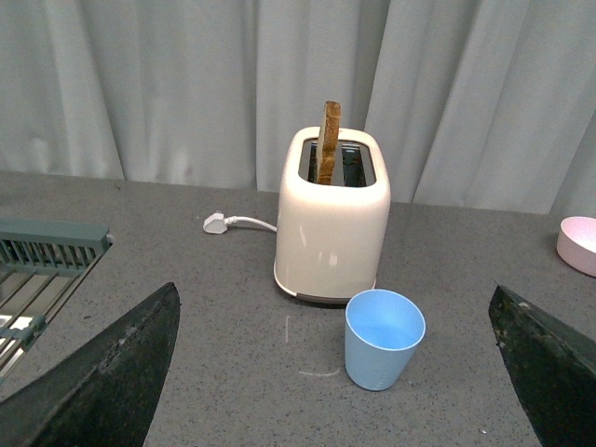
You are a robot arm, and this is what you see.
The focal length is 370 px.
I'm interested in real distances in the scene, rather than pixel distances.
### Estimate the distance that separates pixel (498, 188) and pixel (299, 105).
40.7 cm

### Estimate the distance that separates pixel (296, 69) and pixel (523, 241).
48.7 cm

### Estimate the distance that separates pixel (110, 189) and pixel (521, 390).
75.9 cm

### How far away does pixel (523, 241) sit from the point where this was shot?
64.0 cm

### depth of pixel (299, 105)
64.3 cm

### What's farther from the viewpoint: pixel (498, 188) or pixel (521, 390)?
pixel (498, 188)

